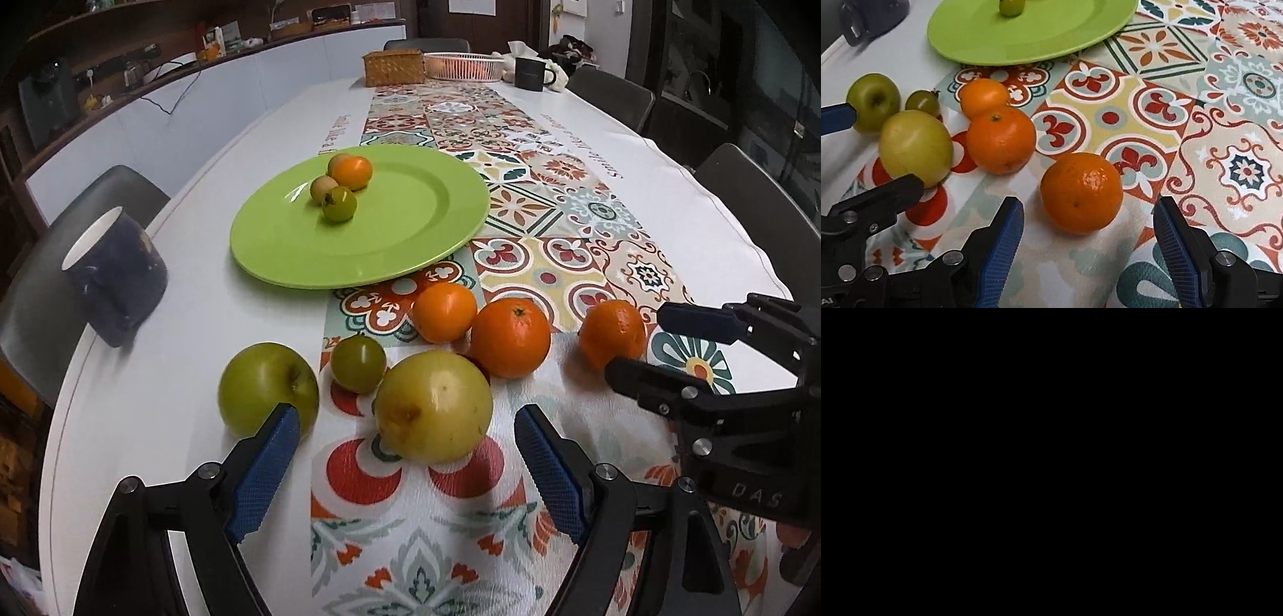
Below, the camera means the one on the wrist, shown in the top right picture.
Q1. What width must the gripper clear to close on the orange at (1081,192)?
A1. 3.9 centimetres

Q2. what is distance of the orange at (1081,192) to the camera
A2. 12.6 centimetres

